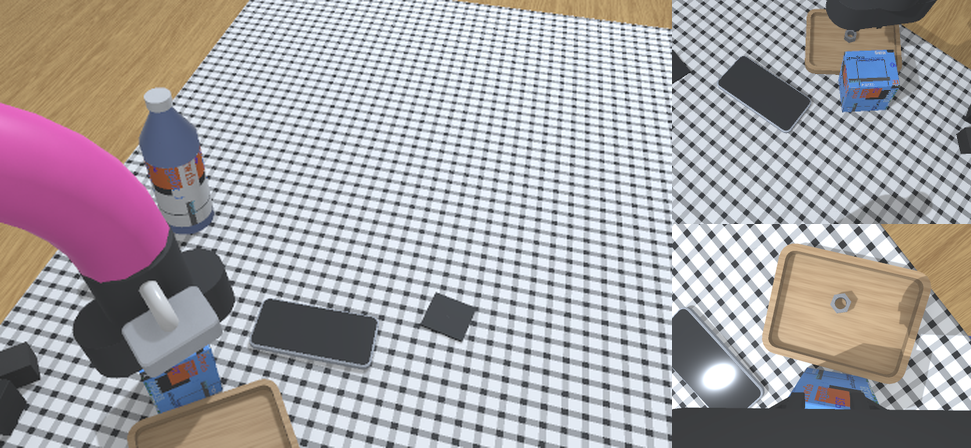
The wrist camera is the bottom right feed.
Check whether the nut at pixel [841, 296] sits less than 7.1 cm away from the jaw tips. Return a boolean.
False

